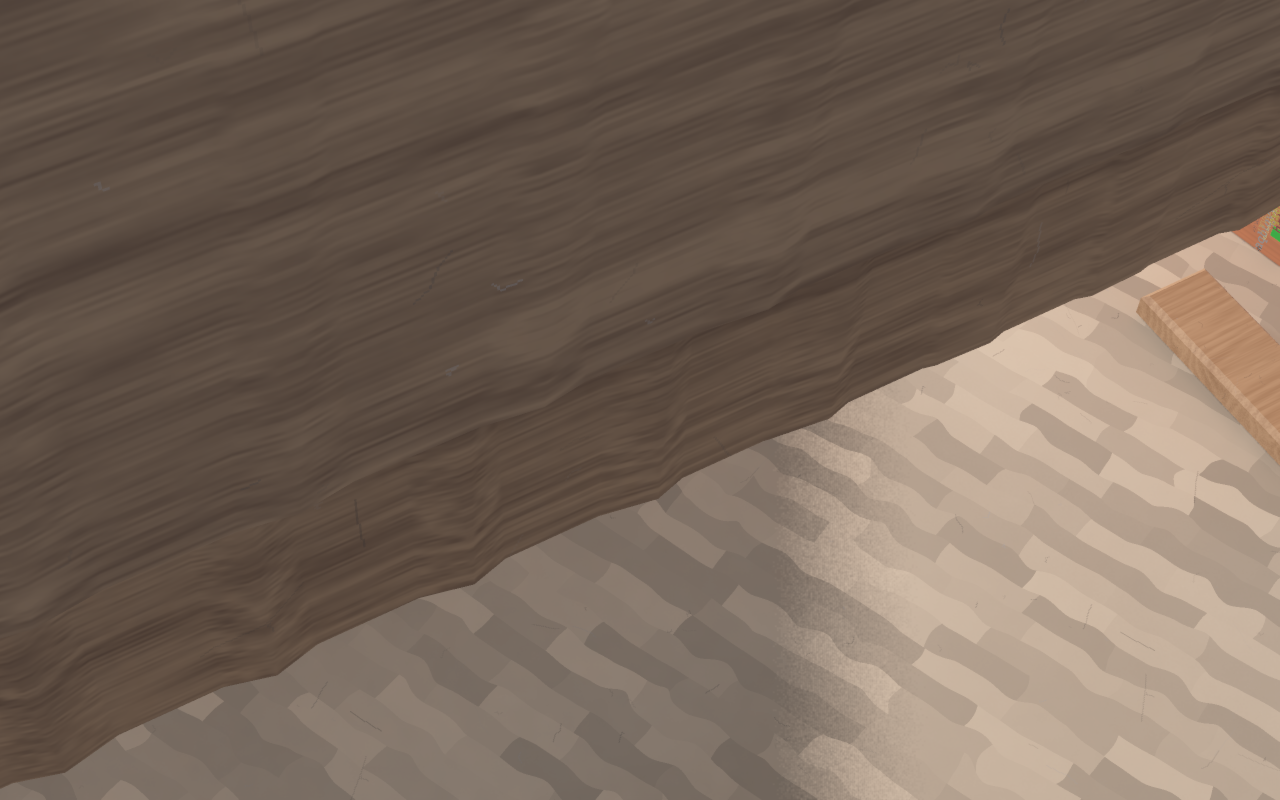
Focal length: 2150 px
Question: Point x=196, y=703 is how far from the camera?
[A] 112.8cm
[B] 39.9cm
[C] 23.7cm
[D] 67.1cm
Answer: [D]

Question: Camera-to-point x=975, y=36 range?
[A] 23.9cm
[B] 43.1cm
Answer: [B]

Question: Does the gap between the lens and point x=1074, y=279 exceed 48cm?
[A] No
[B] Yes
Answer: [B]

Question: Tell me the distance from the viewpoint to point x=436, y=170.
[A] 18.6cm
[B] 37.5cm
Answer: [B]

Question: What's the depth of point x=1067, y=521 in this frame?
[A] 152.3cm
[B] 72.8cm
[C] 318.6cm
Answer: [B]

Question: How far does the camera sit from point x=114, y=723?
[A] 107.5cm
[B] 225.8cm
[C] 51.1cm
[D] 474.6cm
Answer: [C]

